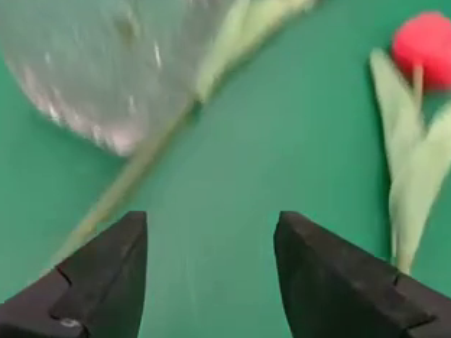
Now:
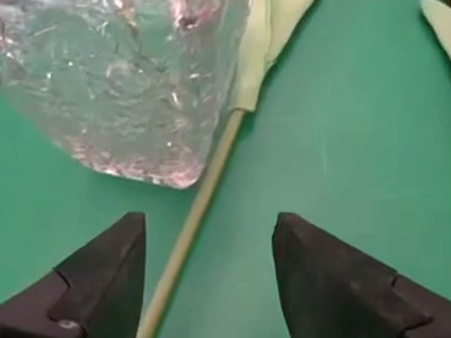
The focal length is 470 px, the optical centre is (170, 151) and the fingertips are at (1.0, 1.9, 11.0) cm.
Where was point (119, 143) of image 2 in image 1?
[77, 85]
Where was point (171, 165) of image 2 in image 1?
[120, 126]
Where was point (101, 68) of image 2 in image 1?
[96, 4]
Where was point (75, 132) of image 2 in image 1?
[36, 58]
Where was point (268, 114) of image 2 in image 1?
[215, 110]
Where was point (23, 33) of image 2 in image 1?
out of view
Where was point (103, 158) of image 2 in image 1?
[52, 95]
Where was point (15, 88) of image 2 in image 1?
out of view
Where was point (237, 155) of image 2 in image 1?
[179, 138]
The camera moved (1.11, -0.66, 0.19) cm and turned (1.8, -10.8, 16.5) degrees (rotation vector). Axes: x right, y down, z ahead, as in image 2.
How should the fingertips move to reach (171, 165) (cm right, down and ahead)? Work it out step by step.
Match in image 1: (120, 126)
Lens distortion: small
Corrected for the turn = (120, 126) rotated by (-1.8, 10.8, -16.5) degrees = (205, 143)
Parallax in x = 205 − 171 = 34 px
Pixels from centre = 205 − 170 = 35 px
Depth = (focal length × move right − pixels from centre × move ahead) ÷ parallax = (470 × 1.11 − 35 × 0.19) ÷ 34 = (521.7 − 6.65) ÷ 34 = 515.05 ÷ 34 = 15.1 cm
Right of the camera = (x − centre x) × depth ÷ focal length = (171 − 170) × 15.1 ÷ 470 = 0.0 cm
Down from the camera = (y − centre y) × depth ÷ focal length = (165 − 151) × 15.1 ÷ 470 = 0.4 cm
From the fingertips = (right, down, depth) − fingertips = (0.0, 0.4, 15.1) − (1.0, 1.9, 11.0) = (-1.0, -1.5, 4.1) cm
Would closing now pinch that exact spot? no
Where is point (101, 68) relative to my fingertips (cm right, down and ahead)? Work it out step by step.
Match in image 1: (96, 4)
Lens distortion: small
Corrected for the turn = (96, 4) rotated by (-1.8, 10.8, -16.5) degrees = (149, 36)
Parallax in x = 149 − 101 = 48 px
Pixels from centre = 149 − 170 = -21 px
Depth = (focal length × move right − pixels from centre × move ahead) ÷ parallax = (470 × 1.11 − (-21) × 0.19) ÷ 48 = (521.7 − (-3.99)) ÷ 48 = 525.69 ÷ 48 = 11.0 cm
Right of the camera = (x − centre x) × depth ÷ focal length = (101 − 170) × 11.0 ÷ 470 = -1.6 cm
Down from the camera = (y − centre y) × depth ÷ focal length = (68 − 151) × 11.0 ÷ 470 = -1.9 cm
From the fingertips = (right, down, depth) − fingertips = (-1.6, -1.9, 11.0) − (1.0, 1.9, 11.0) = (-2.6, -3.8, 0.0) cm
Would closing now pinch that exact spot? no
